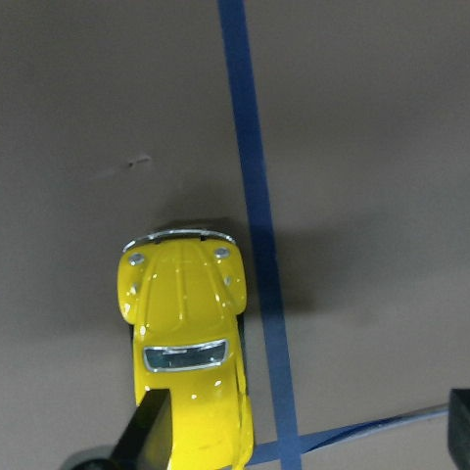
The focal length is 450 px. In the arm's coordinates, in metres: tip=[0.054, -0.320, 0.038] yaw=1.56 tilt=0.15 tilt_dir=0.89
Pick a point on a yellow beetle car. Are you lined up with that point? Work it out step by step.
Yellow beetle car: pixel (181, 278)
Where the gripper would land: (288, 345)
Error right in the image ≈ -0.043 m
Error up in the image ≈ 0.041 m
Image right, in the arm's axes = (cos(yaw), sin(yaw)) = (cos(1.56), sin(1.56)) = (0.011, 1.000)
Image up, in the arm's axes = (-sin(yaw), cos(yaw)) = (-1.000, 0.011)
Move = error right · image right + error up · image up = -0.043 · (0.011, 1.000) + 0.041 · (-1.000, 0.011) = (-0.041, -0.043) m
Target = tip + move = (0.054, -0.320) + (-0.041, -0.043) = (0.013, -0.363) m
Distance to move = √((-0.041)² + (-0.043)²) = 0.059 m
Lined up (within 0.02 m)? 0.059 ≥ 0.02, so no
